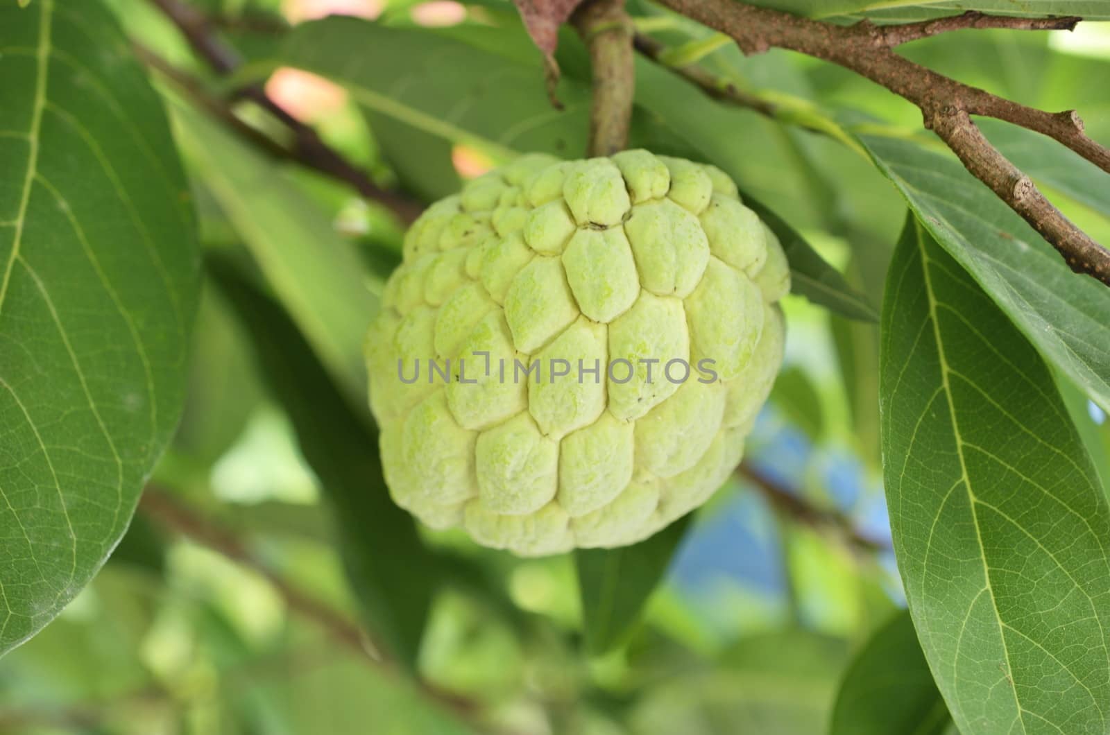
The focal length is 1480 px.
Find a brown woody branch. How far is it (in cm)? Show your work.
Pixel: (960, 23)
Edge pixels: (858, 28), (1080, 19)
Apparent span = √((1080 − 858)² + (28 − 19)²) = 222 px
Actual span ≈ 3.7 cm
Distance = focal length × actual span / apparent span = 1480 × 3.7 / 222 = 24.7 cm
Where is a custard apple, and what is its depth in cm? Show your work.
Pixel: (576, 350)
Edge pixels: (393, 496), (749, 210)
Apparent span = √((749 − 393)² + (496 − 210)²) = 457 px
Actual span ≈ 7.7 cm
Distance = focal length × actual span / apparent span = 1480 × 7.7 / 457 = 24.9 cm
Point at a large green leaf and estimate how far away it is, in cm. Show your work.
Pixel: (526, 116)
Edge pixels: (295, 31), (873, 311)
Apparent span = √((873 − 295)² + (311 − 31)²) = 642 px
Actual span ≈ 13.6 cm
Distance = focal length × actual span / apparent span = 1480 × 13.6 / 642 = 31.4 cm
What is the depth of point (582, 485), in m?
0.25
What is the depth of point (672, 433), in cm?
24.7
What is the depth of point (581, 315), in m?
0.24
